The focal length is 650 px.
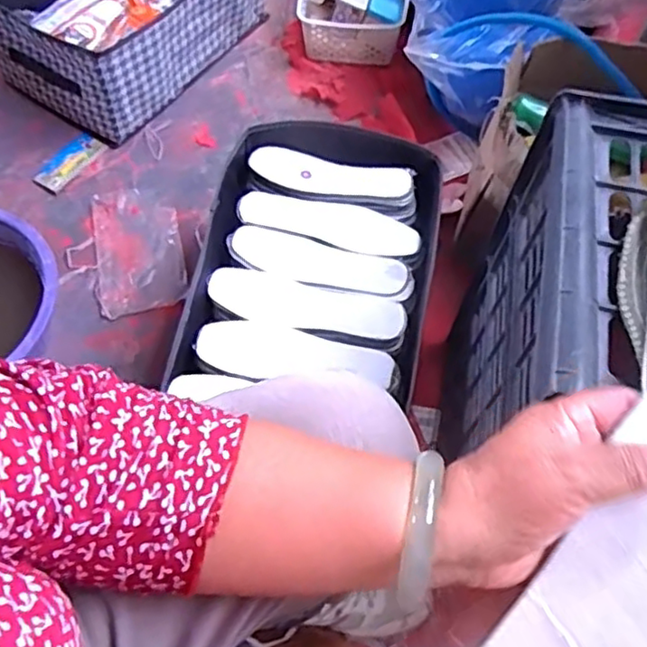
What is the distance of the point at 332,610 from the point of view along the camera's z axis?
71.6 cm

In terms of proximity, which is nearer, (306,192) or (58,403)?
(58,403)

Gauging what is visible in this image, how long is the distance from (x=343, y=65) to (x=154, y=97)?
13.99 inches

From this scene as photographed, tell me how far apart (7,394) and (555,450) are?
0.251 metres

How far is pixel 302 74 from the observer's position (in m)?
1.187

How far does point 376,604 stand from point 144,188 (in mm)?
713

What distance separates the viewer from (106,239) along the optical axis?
100.6 cm

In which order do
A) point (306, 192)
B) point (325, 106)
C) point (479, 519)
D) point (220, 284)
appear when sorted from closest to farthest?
point (479, 519) < point (220, 284) < point (306, 192) < point (325, 106)

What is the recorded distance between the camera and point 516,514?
293mm

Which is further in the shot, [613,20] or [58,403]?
[613,20]

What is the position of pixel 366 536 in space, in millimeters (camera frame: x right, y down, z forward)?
(20, 98, 305)

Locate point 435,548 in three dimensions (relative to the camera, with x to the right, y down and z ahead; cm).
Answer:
(5.0, 10.1, 29.9)

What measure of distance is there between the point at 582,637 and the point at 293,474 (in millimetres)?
150

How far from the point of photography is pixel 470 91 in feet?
3.288

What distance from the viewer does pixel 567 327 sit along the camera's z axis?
42.1cm

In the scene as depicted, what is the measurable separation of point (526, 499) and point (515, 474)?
11 millimetres

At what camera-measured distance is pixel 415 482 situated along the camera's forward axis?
317 millimetres

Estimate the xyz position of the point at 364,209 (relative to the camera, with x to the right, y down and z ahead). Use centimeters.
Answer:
(5.5, -15.5, 87.5)

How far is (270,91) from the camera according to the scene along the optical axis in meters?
1.180

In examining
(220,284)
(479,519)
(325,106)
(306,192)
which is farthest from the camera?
(325,106)

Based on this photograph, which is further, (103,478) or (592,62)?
(592,62)

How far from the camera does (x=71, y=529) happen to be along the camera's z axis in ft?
1.006

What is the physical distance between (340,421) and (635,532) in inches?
6.32
